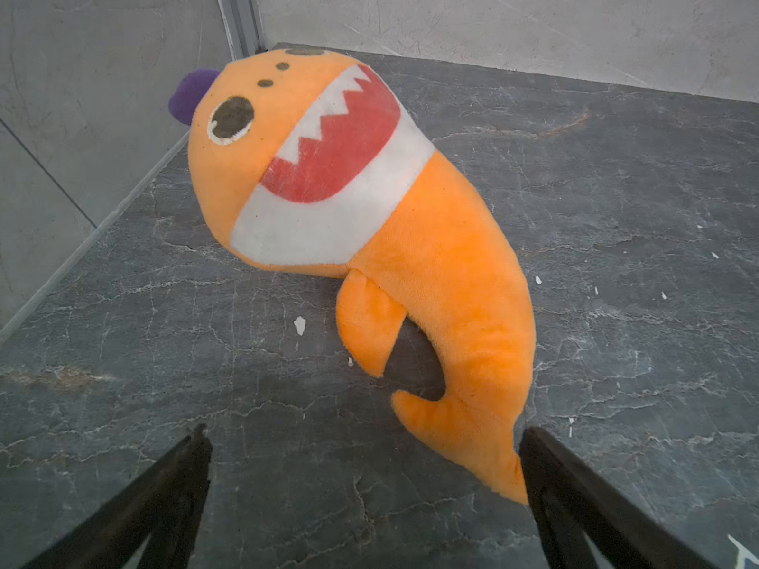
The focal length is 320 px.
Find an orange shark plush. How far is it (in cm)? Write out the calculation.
Pixel: (329, 192)
Edge pixels: (336, 309), (466, 179)
Span in pixels = √((466 − 336)² + (309 − 179)²) = 184 px
Real span ≈ 8.4 cm
Distance = focal length × real span / span in pixels = 320 × 8.4 / 184 = 14.6 cm
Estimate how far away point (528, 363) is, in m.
0.14
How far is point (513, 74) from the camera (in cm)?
34.2
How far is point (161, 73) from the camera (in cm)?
29.9
